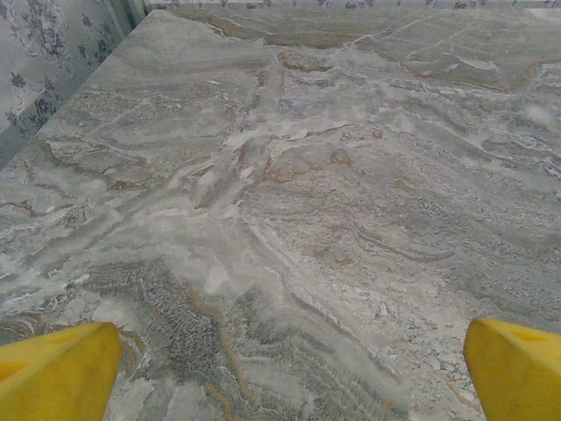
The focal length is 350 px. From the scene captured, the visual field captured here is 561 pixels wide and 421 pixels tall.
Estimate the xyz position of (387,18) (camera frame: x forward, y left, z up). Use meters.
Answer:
(0.335, -0.101, 0.189)

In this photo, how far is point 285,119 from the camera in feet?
0.821

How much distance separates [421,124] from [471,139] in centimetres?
3.3

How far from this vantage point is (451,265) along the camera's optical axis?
169 millimetres

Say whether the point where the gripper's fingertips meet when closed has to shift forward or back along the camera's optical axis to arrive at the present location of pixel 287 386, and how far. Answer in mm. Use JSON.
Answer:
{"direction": "forward", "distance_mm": 49}

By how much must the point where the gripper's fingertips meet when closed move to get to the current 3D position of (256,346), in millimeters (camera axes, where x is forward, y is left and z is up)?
(60, 14, -25)

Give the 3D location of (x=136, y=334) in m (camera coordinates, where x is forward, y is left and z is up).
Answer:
(0.161, 0.070, -0.058)

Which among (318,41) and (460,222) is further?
(318,41)

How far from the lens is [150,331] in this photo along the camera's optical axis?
0.161 metres

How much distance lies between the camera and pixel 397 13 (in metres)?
0.340

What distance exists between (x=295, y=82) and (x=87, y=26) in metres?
0.258

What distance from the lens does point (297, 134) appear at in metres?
0.239

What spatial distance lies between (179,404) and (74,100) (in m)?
0.266

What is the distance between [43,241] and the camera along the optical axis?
199 mm

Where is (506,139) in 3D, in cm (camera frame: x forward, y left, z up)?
(22.0, -14.3, 4.7)

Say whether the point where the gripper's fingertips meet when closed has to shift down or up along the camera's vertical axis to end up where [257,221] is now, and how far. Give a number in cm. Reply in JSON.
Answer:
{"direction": "up", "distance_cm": 2.9}

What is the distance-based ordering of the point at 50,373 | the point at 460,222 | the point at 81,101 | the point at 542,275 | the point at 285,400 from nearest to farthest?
1. the point at 50,373
2. the point at 285,400
3. the point at 542,275
4. the point at 460,222
5. the point at 81,101

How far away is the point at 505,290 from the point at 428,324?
4.2cm

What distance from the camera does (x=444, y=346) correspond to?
14.7cm

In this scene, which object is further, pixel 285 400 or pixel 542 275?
pixel 542 275

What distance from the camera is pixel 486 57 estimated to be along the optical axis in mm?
281

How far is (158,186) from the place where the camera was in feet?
0.720

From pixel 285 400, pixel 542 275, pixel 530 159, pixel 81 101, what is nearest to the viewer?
pixel 285 400

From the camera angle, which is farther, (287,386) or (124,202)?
(124,202)

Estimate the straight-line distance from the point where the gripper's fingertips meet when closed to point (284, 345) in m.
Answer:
0.065

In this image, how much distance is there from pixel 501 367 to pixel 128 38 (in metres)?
0.410

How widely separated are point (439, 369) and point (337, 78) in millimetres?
222
